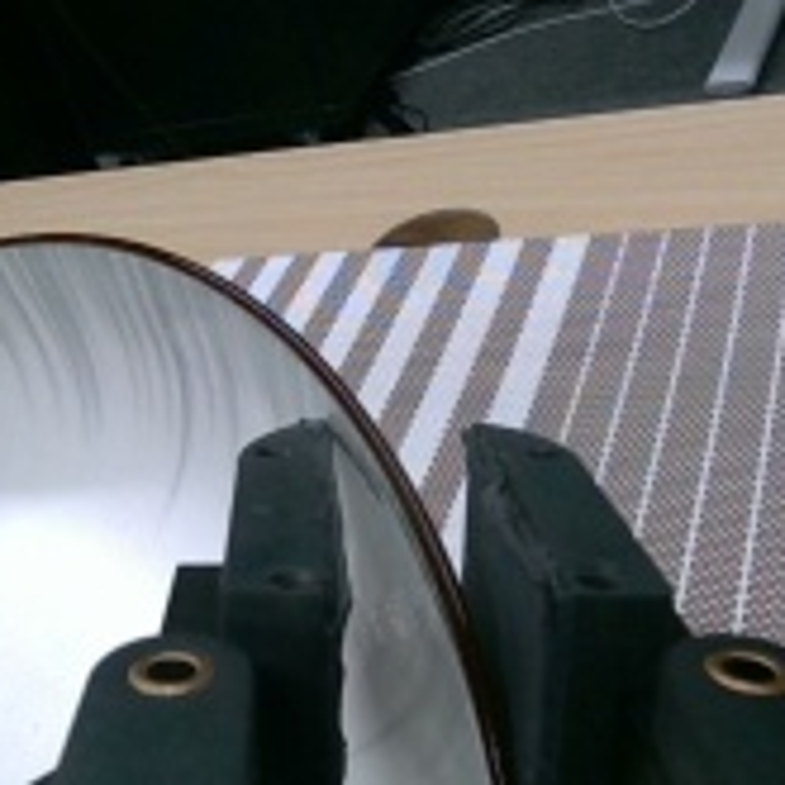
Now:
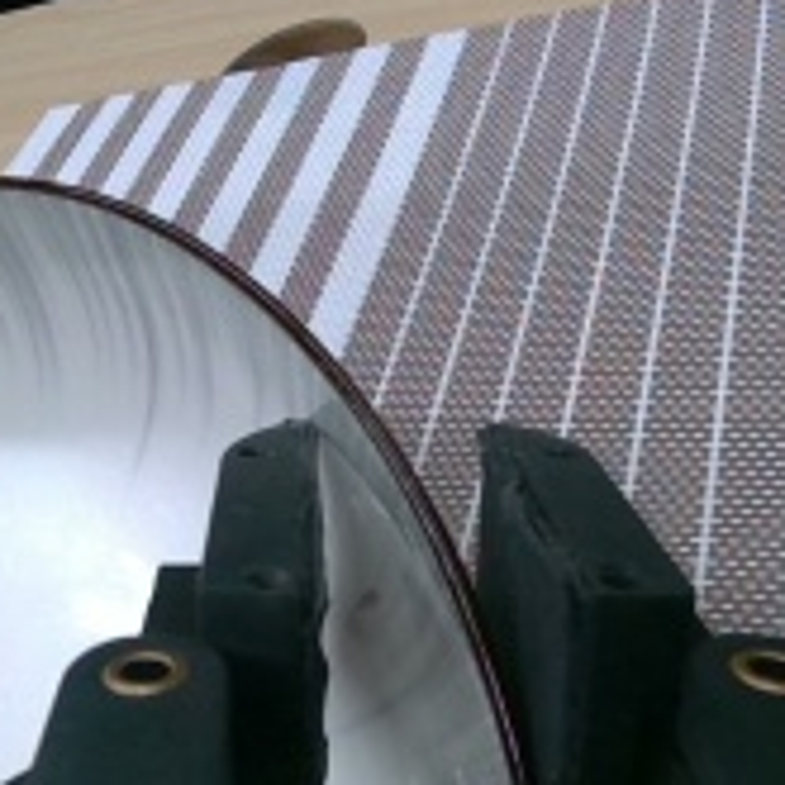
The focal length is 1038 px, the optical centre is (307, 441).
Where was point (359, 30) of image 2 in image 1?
[492, 223]
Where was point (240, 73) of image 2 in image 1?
[389, 249]
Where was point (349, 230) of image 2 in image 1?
[494, 400]
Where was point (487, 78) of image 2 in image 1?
[608, 280]
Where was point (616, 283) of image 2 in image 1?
[722, 469]
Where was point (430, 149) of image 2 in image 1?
[561, 338]
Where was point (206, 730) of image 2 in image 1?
on the gripper
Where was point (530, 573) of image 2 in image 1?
on the gripper
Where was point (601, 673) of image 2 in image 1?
on the gripper
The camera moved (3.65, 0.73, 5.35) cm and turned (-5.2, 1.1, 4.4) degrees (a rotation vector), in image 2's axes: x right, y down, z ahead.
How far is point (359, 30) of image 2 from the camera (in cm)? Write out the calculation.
In image 1: (492, 223)
Lens distortion: small
Without the rotation = (492, 223) rotated by (5.2, -1.1, -4.4) degrees = (454, 110)
Disparity in x = 454 − 359 = 95 px
Pixels from centre = 454 − 307 = 147 px
Depth = (focal length × move right − pixels from centre × move ahead) ÷ disparity = (1038 × 3.65 − 147 × 5.35) ÷ 95 = (3788.7 − 786.45) ÷ 95 = 3002.25 ÷ 95 = 31.6 cm
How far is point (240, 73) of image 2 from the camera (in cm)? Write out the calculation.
In image 1: (389, 249)
Lens distortion: small
Without the rotation = (389, 249) rotated by (5.2, -1.1, -4.4) degrees = (352, 145)
Disparity in x = 352 − 240 = 112 px
Pixels from centre = 352 − 307 = 45 px
Depth = (focal length × move right − pixels from centre × move ahead) ÷ disparity = (1038 × 3.65 − 45 × 5.35) ÷ 112 = (3788.7 − 240.75) ÷ 112 = 3547.95 ÷ 112 = 31.7 cm
